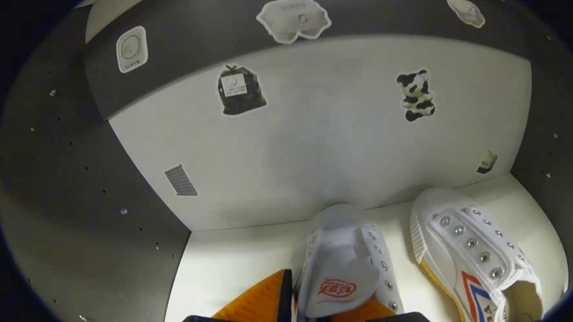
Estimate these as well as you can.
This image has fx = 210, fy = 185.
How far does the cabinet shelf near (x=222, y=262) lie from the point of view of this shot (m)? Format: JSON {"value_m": 0.213}
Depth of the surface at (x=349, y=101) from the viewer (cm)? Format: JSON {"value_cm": 14.6}
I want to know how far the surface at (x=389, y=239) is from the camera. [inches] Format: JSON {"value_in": 7.3}
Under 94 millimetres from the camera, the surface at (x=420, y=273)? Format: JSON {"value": false}
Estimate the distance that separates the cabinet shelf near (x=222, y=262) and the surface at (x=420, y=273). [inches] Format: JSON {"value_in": 8.7}
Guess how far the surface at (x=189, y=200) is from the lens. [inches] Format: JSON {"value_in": 9.0}
